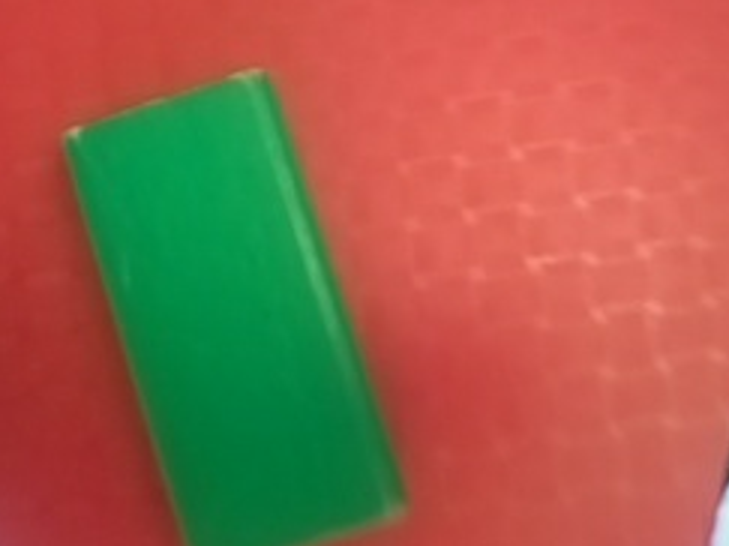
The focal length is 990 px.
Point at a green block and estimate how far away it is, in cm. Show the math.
Pixel: (235, 325)
Edge pixels: (126, 360), (340, 291)
Span in pixels = sqrt((340 - 126)^2 + (360 - 291)^2) = 225 px
Actual span ≈ 3.0 cm
Distance from the camera = focal length * actual span / span in pixels = 990 * 3.0 / 225 = 13.2 cm
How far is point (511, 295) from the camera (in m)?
0.14
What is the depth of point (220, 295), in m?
0.13
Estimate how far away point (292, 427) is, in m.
0.13
